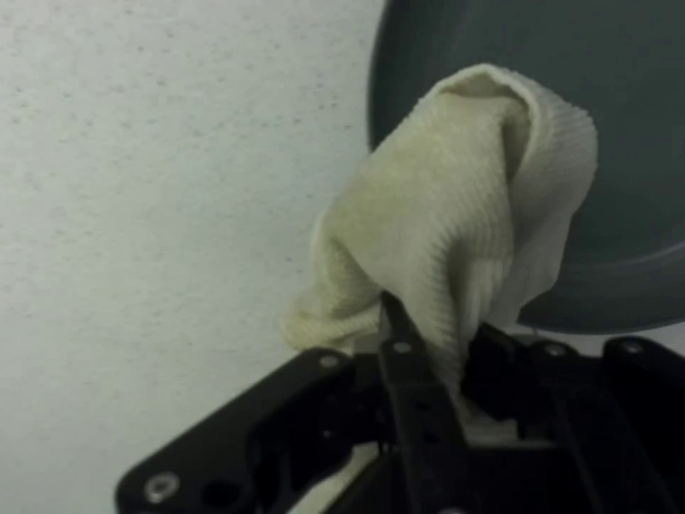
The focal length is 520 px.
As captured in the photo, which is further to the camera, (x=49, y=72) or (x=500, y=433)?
(x=49, y=72)

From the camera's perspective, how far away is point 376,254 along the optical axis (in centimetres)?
17.0

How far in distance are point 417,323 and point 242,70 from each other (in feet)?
0.593

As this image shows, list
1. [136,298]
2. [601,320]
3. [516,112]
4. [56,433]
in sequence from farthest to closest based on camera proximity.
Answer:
[56,433], [136,298], [601,320], [516,112]

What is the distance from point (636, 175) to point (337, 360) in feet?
0.779

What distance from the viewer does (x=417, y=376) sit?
0.115 metres

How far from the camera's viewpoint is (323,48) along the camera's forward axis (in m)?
0.264

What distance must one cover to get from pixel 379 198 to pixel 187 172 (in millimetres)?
163

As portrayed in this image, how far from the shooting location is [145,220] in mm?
307

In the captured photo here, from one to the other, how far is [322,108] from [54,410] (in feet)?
0.954

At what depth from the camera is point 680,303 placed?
301 millimetres

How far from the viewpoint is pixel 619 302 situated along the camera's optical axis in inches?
11.86

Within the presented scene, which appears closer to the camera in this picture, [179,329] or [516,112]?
[516,112]

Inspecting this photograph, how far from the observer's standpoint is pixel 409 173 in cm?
16.5

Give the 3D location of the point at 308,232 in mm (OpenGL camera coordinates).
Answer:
(-20, 15, -309)

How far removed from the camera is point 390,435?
0.330 ft

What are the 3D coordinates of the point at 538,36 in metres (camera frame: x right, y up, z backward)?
(0.094, 0.106, -0.255)

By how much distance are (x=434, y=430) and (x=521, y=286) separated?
4.12 inches

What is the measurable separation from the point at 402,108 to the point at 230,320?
172 mm

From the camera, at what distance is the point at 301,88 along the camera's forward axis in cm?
27.2

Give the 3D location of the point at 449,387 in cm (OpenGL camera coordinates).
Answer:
(2.8, -3.5, -14.1)

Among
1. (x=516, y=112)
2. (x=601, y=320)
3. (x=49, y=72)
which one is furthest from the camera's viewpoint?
(x=601, y=320)

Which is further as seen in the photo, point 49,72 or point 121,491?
point 49,72
